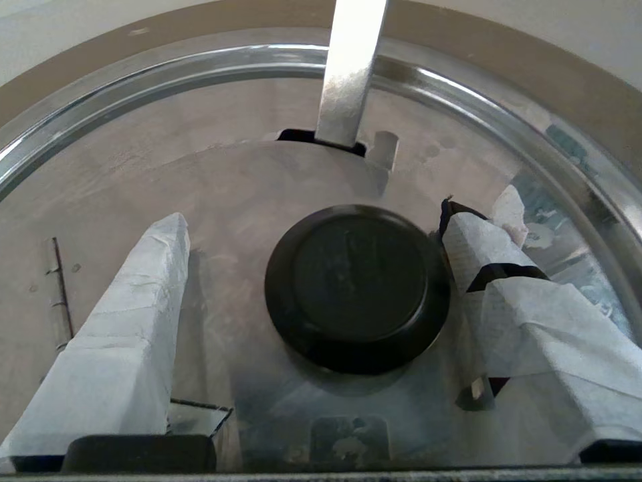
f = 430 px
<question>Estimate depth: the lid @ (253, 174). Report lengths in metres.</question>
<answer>The camera sees the lid @ (253, 174) at a depth of 0.149 metres.</answer>
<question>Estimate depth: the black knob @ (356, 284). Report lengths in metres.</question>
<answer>The camera sees the black knob @ (356, 284) at a depth of 0.103 metres.</answer>
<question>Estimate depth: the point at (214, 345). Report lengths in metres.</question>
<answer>The camera sees the point at (214, 345) at a depth of 0.125 metres.</answer>
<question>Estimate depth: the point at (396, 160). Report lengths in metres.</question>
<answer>The camera sees the point at (396, 160) at a depth of 0.148 metres.</answer>
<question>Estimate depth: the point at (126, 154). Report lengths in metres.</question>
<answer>The camera sees the point at (126, 154) at a depth of 0.153 metres.</answer>
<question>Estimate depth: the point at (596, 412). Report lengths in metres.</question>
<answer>The camera sees the point at (596, 412) at a depth of 0.072 metres.</answer>
